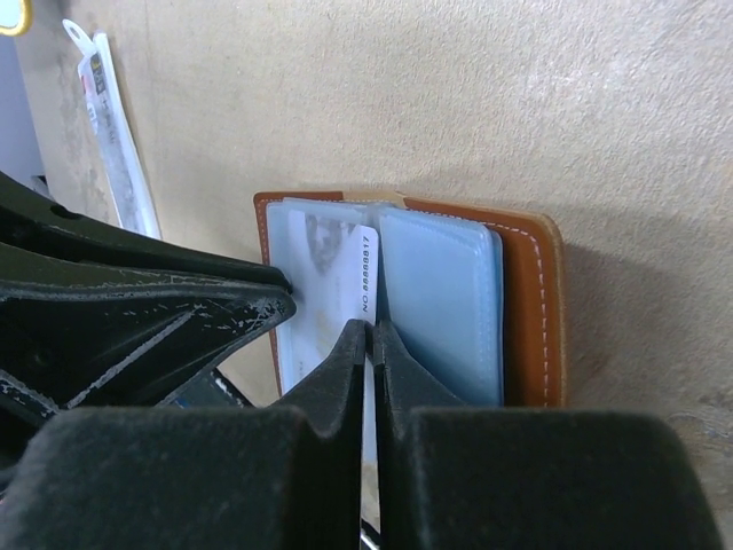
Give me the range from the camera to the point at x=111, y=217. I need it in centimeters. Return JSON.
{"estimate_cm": 39.0}
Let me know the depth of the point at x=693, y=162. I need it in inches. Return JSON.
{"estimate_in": 3.4}
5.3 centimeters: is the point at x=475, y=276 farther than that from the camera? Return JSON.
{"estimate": true}
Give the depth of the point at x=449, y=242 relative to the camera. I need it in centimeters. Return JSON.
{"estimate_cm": 10.5}
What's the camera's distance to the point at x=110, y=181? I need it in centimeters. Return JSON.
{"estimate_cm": 34.2}
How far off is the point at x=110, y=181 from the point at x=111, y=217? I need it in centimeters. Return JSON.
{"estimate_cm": 5.9}
